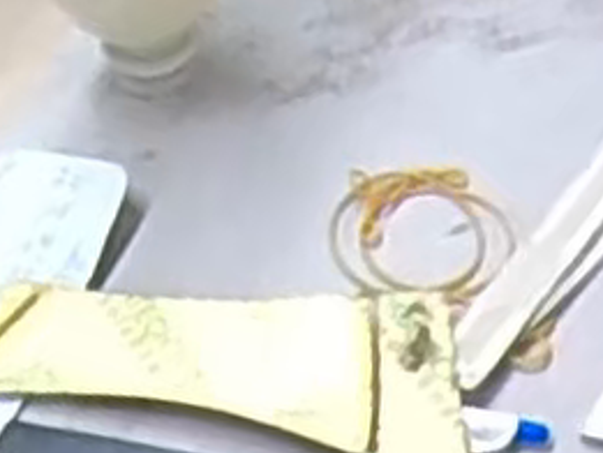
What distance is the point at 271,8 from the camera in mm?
568

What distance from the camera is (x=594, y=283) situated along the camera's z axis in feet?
1.553

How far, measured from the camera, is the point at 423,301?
464mm

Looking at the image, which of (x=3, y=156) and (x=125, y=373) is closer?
(x=125, y=373)

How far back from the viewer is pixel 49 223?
0.498 metres

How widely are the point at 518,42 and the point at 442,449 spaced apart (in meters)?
0.173

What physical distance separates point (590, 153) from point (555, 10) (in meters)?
0.062

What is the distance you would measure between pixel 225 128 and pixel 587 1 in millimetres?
139

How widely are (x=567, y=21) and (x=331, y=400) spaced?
0.184 metres

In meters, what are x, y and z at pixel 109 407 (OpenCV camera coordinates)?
(-0.054, 0.051, 0.454)

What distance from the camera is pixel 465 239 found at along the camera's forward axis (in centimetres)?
49.5

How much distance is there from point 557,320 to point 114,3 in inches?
6.70

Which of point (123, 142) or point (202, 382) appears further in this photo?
point (123, 142)

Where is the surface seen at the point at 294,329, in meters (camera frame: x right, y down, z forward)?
(-0.002, 0.030, 0.458)

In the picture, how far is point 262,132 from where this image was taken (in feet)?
1.737

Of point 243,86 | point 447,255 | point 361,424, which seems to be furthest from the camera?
point 243,86

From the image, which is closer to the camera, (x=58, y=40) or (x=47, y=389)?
(x=47, y=389)

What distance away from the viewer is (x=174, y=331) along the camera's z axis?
0.466 meters

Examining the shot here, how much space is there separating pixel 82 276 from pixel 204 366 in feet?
0.178

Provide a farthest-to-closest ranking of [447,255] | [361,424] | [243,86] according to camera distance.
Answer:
[243,86] → [447,255] → [361,424]

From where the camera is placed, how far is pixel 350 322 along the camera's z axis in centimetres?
46.0

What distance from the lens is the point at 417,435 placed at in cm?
43.8

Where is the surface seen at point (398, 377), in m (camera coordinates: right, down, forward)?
(0.028, 0.043, 0.449)
